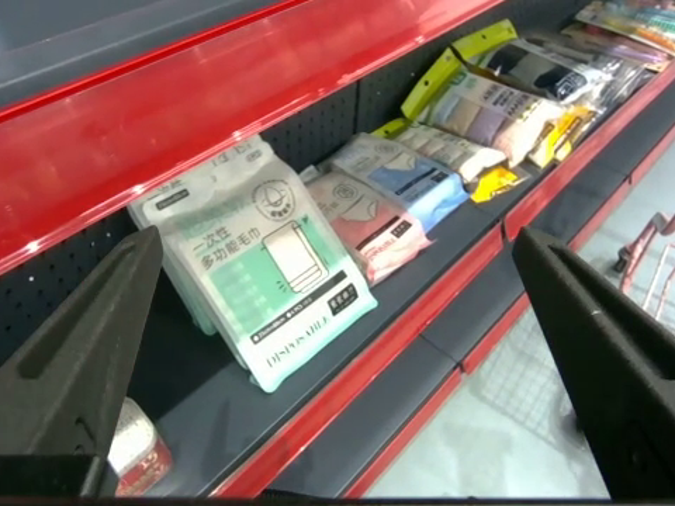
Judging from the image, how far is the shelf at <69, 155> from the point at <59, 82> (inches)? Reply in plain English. The estimated distance from the point at <59, 82> to the shelf at <69, 155> is 0.9 in.
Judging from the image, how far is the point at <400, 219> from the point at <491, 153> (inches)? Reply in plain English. The estimated distance from the point at <491, 153> to the point at <400, 219> is 8.6 in.
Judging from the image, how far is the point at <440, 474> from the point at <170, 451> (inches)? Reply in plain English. The estimated distance from the point at <170, 451> to the point at <440, 474> is 25.8 in.
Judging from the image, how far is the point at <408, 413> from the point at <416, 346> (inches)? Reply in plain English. The estimated distance from the point at <416, 346> to the point at <408, 413> is 5.7 in.
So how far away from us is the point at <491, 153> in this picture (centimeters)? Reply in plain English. The distance from the camera to the point at <491, 153> is 74.8 cm.
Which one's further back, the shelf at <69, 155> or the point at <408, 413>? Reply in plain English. Given the shelf at <69, 155> and the point at <408, 413>, the farther one from the lens is the point at <408, 413>.
